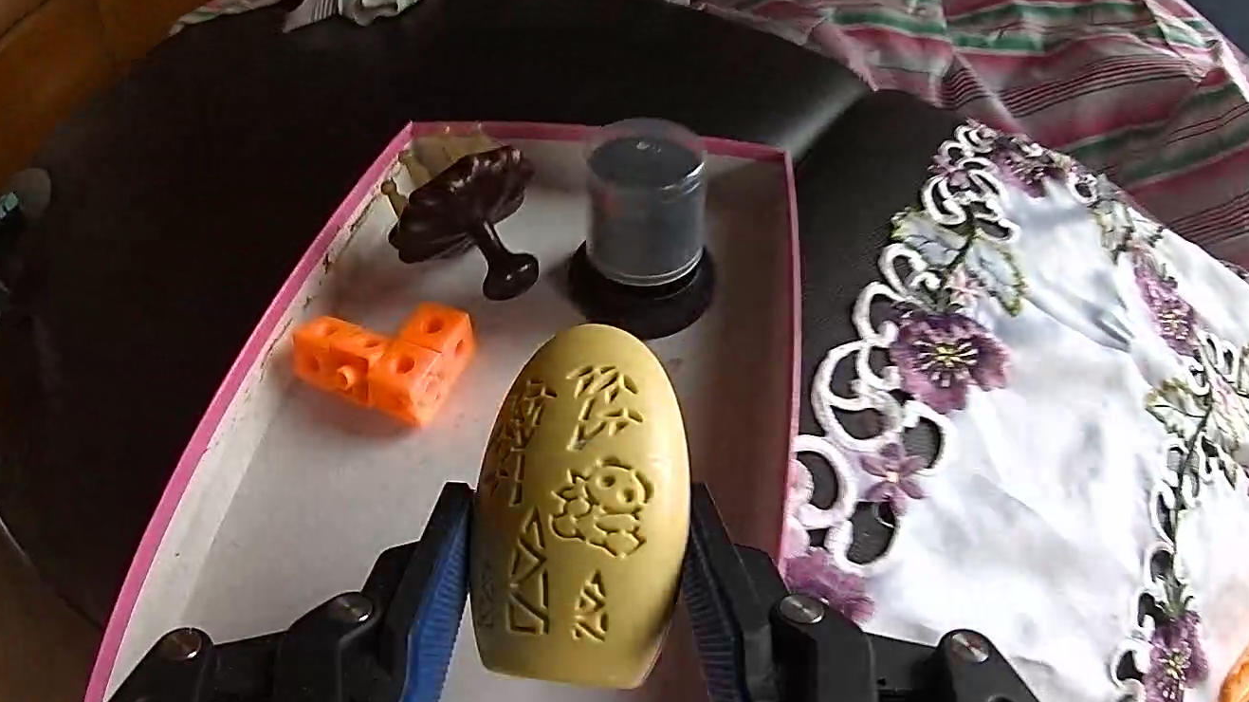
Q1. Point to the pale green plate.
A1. The camera can't see the pale green plate from here.

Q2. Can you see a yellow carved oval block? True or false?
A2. True

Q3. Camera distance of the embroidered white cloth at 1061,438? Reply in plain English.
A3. 17.8 cm from the camera.

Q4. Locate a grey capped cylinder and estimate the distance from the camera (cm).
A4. 649,220, 18.6 cm

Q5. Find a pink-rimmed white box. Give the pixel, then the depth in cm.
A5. 208,438, 17.8 cm

